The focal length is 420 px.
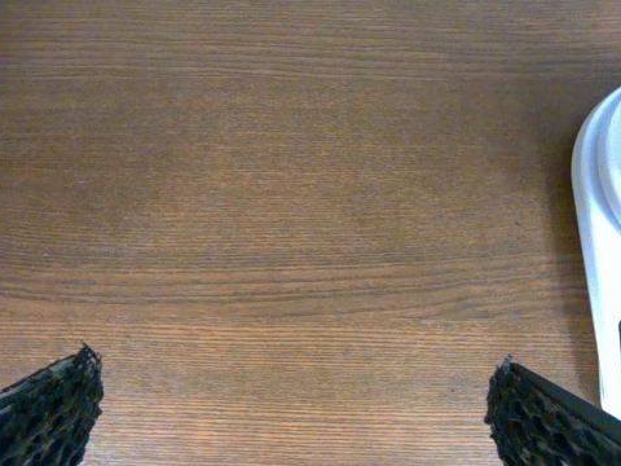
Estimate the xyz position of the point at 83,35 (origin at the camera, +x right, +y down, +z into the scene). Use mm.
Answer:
(-173, -151, 315)

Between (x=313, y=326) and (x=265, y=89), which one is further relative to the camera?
(x=265, y=89)

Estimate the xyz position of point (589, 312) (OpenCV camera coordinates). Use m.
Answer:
(0.175, 0.050, 0.266)

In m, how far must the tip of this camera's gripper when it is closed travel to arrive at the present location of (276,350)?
0.169

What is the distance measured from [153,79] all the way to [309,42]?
0.119 metres

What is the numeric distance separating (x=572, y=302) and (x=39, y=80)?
401 mm

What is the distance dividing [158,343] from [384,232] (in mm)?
161

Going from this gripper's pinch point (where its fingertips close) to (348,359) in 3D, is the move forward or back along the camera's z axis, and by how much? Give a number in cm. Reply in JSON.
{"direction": "forward", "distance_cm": 16.3}

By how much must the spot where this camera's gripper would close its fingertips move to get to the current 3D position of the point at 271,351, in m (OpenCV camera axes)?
(-0.022, 0.039, 0.164)

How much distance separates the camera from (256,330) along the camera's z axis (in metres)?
0.262

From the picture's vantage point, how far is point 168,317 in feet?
0.865

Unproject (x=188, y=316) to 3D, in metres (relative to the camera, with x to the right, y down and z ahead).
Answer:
(-0.077, 0.053, 0.264)

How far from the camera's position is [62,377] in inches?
3.15

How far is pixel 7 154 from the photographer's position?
0.290 meters

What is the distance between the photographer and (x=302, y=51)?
1.021ft

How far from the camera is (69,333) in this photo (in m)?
0.261

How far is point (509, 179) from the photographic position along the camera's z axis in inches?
11.30

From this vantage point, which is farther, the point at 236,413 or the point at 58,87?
the point at 58,87

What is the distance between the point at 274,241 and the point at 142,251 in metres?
0.087

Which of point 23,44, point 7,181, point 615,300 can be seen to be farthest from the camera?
point 23,44

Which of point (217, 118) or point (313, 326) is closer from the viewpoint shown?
point (313, 326)

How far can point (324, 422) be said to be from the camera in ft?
0.817

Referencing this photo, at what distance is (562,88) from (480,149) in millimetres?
80

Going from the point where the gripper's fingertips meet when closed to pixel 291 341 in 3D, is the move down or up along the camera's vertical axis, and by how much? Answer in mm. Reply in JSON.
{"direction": "down", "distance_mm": 33}

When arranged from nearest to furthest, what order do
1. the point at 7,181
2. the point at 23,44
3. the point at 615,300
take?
1. the point at 615,300
2. the point at 7,181
3. the point at 23,44

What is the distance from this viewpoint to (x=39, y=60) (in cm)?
30.9

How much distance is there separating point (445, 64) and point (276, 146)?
0.139m
